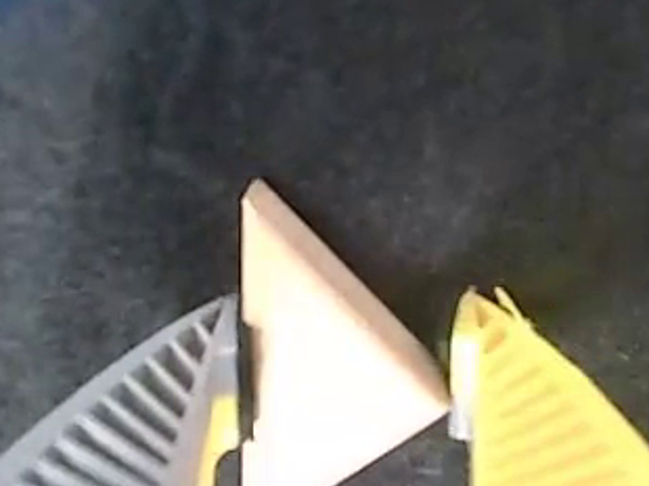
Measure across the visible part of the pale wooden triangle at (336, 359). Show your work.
Actual span ≈ 2.2 cm
Edges: (252, 360), (434, 358)
Span in pixels = √((434 - 252)² + (360 - 358)²) = 182 px
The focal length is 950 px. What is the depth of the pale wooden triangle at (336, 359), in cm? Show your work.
Distance = focal length · actual span / span in pixels = 950 · 2.2 / 182 = 11.5 cm
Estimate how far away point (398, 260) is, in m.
0.111
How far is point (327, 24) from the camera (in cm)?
9.8
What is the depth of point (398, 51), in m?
0.100
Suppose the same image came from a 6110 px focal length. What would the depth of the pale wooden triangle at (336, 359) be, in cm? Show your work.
Distance = focal length · actual span / span in pixels = 6110 · 2.2 / 182 = 73.9 cm
